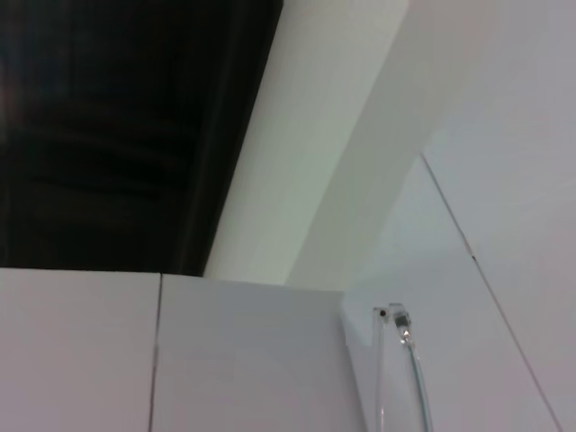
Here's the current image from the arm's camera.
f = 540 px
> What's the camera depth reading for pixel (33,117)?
8.6 feet
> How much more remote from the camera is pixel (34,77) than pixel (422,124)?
4.8 feet
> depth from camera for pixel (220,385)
2.9 feet
